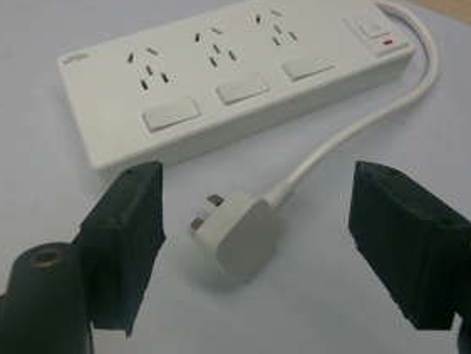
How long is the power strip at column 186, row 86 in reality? I'd put the power strip at column 186, row 86 at 0.210 meters.
